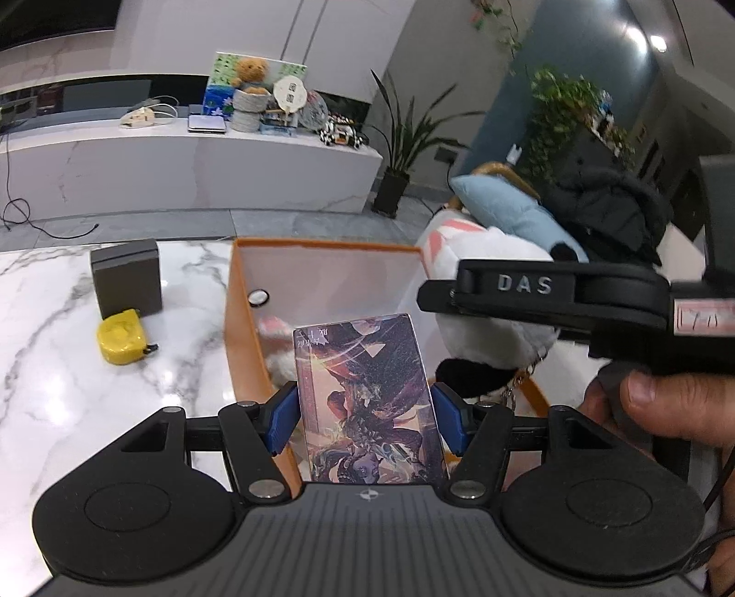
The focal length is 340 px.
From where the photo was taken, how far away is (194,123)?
1.013 meters

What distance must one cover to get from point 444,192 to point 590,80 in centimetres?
150.3

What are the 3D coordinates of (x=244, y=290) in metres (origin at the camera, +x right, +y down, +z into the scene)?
(-0.086, -0.013, 0.225)

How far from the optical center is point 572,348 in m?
0.572

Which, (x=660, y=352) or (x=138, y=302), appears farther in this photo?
(x=138, y=302)

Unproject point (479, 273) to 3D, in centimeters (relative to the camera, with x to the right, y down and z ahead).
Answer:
(4.2, -1.4, 12.6)

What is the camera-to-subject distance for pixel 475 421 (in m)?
0.102

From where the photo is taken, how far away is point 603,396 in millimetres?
123

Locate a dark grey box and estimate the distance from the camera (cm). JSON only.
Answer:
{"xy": [127, 278], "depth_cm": 26.6}

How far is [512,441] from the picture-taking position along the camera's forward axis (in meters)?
0.088

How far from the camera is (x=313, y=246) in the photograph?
0.999 feet

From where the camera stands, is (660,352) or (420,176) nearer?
(660,352)

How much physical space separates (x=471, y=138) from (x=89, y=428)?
2.159 m

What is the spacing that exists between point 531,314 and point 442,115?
1840 millimetres

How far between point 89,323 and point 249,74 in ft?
3.829

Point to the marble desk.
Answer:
(60, 368)

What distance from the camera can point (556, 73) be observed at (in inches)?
61.29

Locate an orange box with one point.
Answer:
(244, 349)

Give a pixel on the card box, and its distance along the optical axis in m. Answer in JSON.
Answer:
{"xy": [368, 404], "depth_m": 0.127}

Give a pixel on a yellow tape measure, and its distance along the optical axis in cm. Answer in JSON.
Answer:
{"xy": [121, 338], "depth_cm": 25.7}

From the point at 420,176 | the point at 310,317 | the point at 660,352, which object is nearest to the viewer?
the point at 660,352

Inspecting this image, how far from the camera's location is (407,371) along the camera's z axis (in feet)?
0.434
